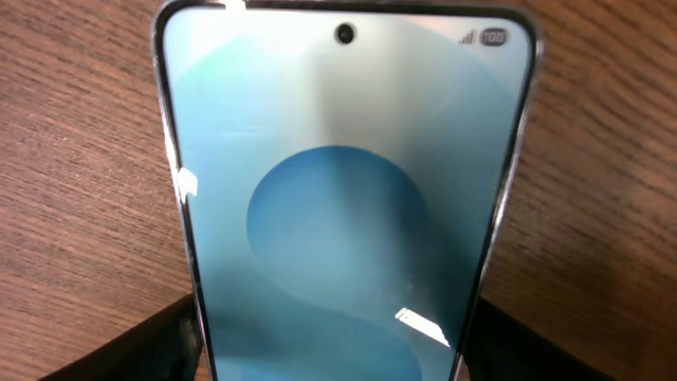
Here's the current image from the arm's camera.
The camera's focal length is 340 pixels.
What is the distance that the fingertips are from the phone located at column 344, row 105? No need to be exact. 6 centimeters
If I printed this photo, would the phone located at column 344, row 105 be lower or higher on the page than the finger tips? higher
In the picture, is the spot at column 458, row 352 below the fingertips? yes
